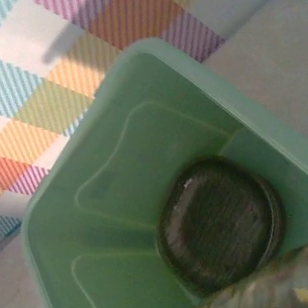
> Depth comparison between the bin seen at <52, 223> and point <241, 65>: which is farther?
point <241, 65>
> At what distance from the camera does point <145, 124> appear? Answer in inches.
16.0 in
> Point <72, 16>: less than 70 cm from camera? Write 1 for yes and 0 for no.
1
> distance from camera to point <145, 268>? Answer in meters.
0.469 m
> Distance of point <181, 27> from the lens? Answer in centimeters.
50.2 cm
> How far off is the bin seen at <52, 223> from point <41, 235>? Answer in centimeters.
1.8 cm
